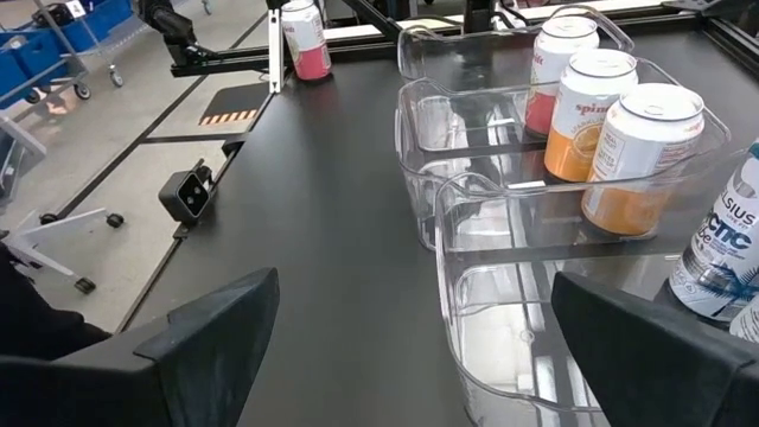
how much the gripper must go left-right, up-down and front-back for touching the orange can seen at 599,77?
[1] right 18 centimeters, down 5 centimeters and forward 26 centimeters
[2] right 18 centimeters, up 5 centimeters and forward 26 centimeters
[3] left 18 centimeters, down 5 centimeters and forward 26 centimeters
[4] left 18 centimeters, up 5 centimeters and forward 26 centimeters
2
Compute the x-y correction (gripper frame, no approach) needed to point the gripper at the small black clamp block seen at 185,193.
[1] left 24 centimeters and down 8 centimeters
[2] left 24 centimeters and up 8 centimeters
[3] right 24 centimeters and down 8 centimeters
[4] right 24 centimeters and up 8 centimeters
1
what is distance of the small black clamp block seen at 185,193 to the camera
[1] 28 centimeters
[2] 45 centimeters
2
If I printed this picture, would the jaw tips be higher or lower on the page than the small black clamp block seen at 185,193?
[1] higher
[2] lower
2
